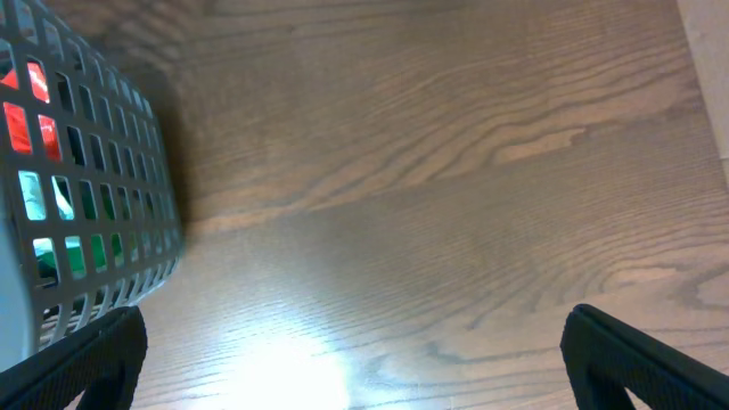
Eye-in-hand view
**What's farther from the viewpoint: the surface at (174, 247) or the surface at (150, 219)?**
Between the surface at (174, 247) and the surface at (150, 219), the greater distance from the camera belongs to the surface at (174, 247).

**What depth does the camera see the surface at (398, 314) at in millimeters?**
The surface at (398, 314) sits 427 mm from the camera.

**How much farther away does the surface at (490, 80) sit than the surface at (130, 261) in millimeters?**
The depth gap between the surface at (130, 261) and the farther surface at (490, 80) is 167 mm.

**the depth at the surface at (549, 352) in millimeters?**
The camera's distance to the surface at (549, 352) comes out to 432 mm.

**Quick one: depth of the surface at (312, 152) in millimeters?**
In camera coordinates, the surface at (312, 152) has a depth of 430 mm.

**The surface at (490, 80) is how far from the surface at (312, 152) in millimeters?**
In the real scene, the surface at (312, 152) and the surface at (490, 80) are separated by 228 mm, point to point.

